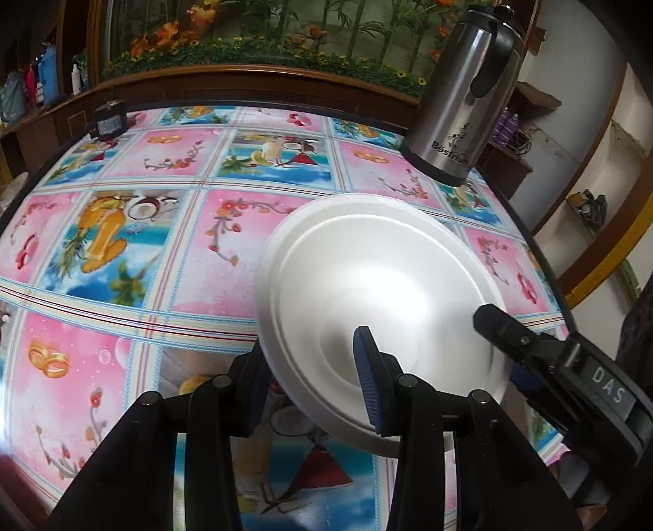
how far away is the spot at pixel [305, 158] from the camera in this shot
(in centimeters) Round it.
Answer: The camera is 28 cm from the spot at pixel [305, 158].
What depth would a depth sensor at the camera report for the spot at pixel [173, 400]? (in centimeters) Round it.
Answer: I'd say 7 cm.
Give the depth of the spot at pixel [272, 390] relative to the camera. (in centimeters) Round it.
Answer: About 13 cm.
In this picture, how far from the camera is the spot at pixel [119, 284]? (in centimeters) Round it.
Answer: Somewhere near 14 cm.
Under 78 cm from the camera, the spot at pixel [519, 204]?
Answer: No.
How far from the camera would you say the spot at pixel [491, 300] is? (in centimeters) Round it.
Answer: 13 cm, roughly.
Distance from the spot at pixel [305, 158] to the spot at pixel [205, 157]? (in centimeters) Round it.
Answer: It's about 12 cm.
